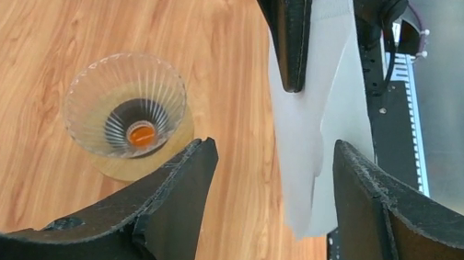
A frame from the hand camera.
How far to the left or right of where the gripper is pointing is the paper at (321, 116)?
20 millimetres to the right
Does the end effector need a leftward or rightward shift to align with the filter at (126, 97)?
a) left
b) right
a
Along the gripper's pointing direction, would the filter at (126, 97) lie beyond a 100 millimetres advance?
a) Yes
b) No
a
